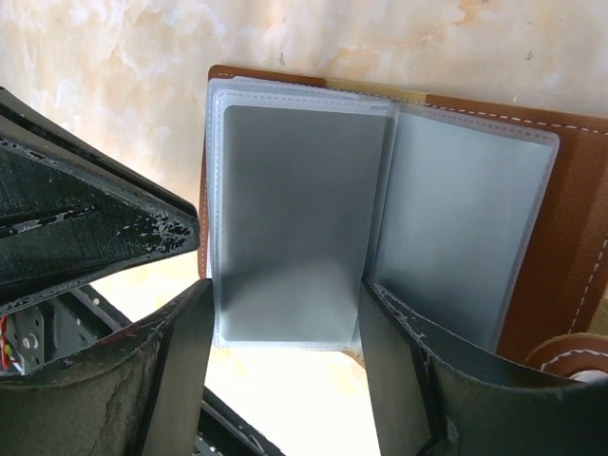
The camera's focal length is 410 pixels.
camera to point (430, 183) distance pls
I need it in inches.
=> around 4.8 in
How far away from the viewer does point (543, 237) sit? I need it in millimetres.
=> around 114 mm
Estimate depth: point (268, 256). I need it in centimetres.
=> around 13.9 cm
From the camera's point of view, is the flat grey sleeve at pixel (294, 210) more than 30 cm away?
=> no
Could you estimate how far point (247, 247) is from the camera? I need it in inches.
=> around 5.4 in
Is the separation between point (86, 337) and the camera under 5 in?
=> no
